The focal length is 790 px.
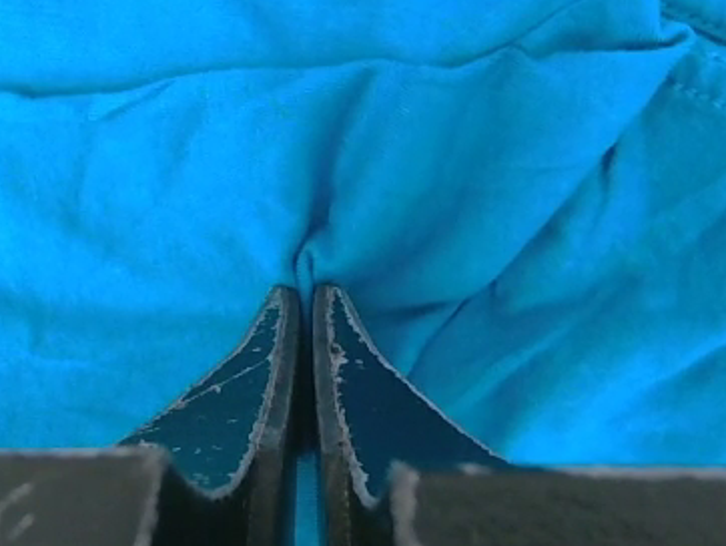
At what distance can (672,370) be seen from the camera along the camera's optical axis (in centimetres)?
16.1

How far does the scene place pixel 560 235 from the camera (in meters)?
0.157

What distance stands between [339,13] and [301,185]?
0.034 meters

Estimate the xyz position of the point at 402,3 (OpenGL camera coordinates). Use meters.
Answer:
(0.007, 0.052, -0.147)

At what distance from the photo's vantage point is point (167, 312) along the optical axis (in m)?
0.152

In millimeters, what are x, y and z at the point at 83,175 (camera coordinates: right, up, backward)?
(-53, 18, -146)

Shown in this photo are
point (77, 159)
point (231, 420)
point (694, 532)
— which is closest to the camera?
point (694, 532)

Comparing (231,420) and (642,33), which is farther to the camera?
(642,33)

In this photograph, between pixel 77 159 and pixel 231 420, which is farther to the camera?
pixel 77 159

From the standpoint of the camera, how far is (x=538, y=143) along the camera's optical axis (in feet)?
0.491

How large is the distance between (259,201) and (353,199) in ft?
0.059

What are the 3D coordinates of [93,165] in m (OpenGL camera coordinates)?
(-0.051, 0.020, -0.146)

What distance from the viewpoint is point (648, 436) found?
16.7 centimetres

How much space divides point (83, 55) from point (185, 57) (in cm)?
1.9

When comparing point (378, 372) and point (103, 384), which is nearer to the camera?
point (378, 372)

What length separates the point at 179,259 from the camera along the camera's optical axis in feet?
0.493

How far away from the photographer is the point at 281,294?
0.136 meters

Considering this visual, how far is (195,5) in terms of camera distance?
0.472 feet

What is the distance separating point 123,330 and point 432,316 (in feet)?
0.199

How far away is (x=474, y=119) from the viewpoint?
0.493 ft

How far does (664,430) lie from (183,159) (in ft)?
0.367

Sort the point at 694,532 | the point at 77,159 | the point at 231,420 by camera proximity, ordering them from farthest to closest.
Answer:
1. the point at 77,159
2. the point at 231,420
3. the point at 694,532

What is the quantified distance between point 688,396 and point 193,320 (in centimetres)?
10.2
